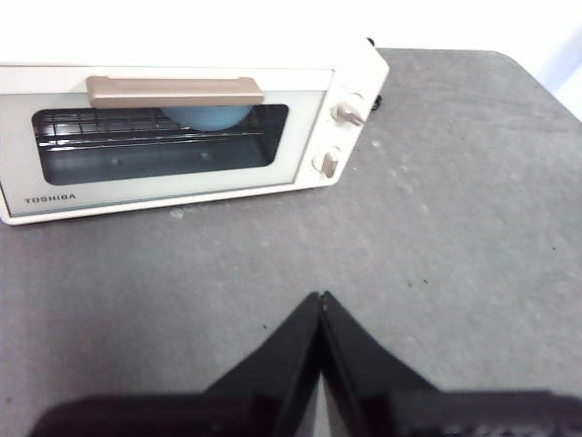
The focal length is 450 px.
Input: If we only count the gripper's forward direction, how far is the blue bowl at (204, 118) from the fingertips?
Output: 13.2 in
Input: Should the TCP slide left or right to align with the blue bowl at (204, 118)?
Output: left
